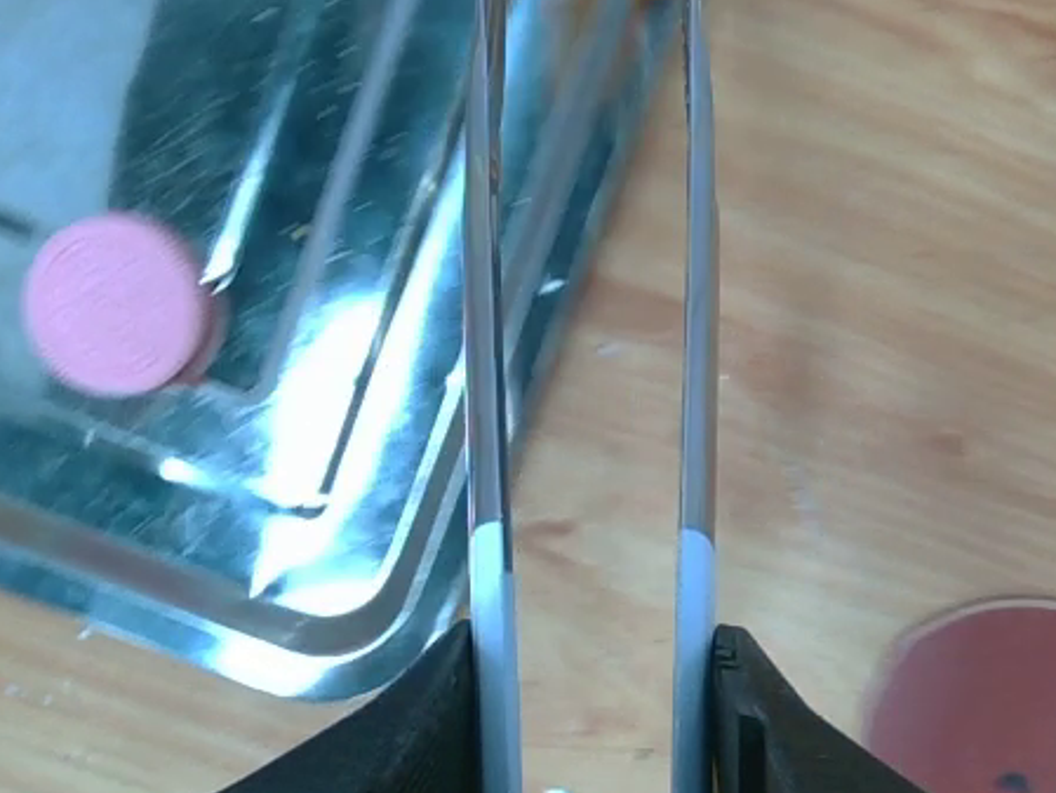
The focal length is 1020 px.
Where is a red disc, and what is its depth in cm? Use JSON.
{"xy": [1024, 721], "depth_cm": 27.4}
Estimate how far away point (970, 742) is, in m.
0.27
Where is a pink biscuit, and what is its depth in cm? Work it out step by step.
Pixel: (116, 302)
Edge pixels: (85, 219), (146, 392)
Apparent size = √((146 − 85)² + (392 − 219)²) = 183 px
True size ≈ 4.5 cm
Depth = focal length × true size / apparent size = 1020 × 4.5 / 183 = 25.1 cm
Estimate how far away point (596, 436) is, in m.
0.27
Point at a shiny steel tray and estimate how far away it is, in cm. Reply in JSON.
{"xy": [219, 97], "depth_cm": 25.4}
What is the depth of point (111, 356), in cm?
25.2
